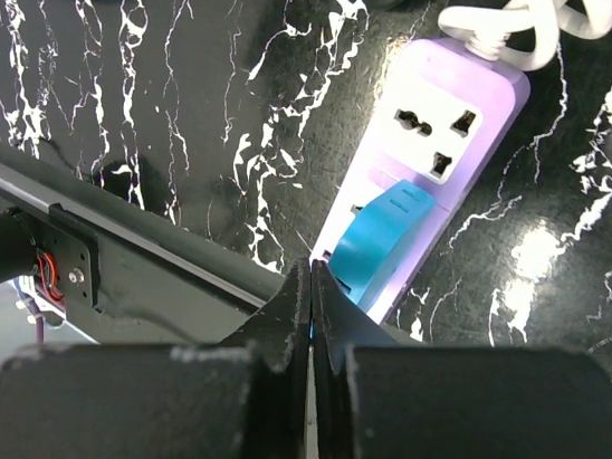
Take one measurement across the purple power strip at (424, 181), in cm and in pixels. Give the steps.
Actual span ≈ 4.9 cm
Edges: (361, 142), (460, 204)
Span in pixels = √((460 - 361)² + (204 - 142)²) = 117 px
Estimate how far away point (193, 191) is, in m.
0.308
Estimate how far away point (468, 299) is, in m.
0.229
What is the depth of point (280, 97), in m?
0.251
